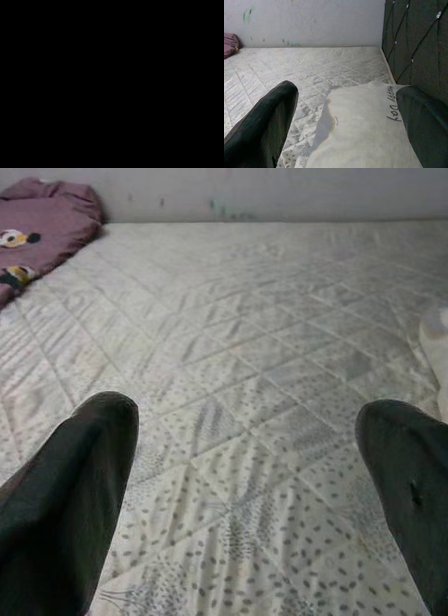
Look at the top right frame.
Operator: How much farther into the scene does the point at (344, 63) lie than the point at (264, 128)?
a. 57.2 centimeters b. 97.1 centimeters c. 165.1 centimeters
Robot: b
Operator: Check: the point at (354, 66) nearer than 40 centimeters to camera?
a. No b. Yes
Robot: a
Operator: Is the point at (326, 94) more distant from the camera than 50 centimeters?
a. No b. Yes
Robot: b
